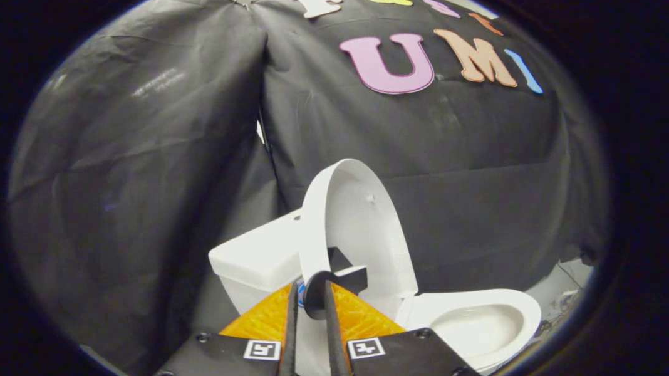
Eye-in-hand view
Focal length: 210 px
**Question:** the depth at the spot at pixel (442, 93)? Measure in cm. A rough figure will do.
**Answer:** 56 cm

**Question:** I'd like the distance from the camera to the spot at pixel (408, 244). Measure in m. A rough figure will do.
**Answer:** 0.66 m

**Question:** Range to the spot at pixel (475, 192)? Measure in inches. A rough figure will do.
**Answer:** 23 in

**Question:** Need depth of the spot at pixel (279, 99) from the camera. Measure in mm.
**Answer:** 625 mm

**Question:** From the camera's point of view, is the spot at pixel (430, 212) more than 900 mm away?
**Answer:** no

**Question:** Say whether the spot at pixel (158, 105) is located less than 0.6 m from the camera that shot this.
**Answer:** yes

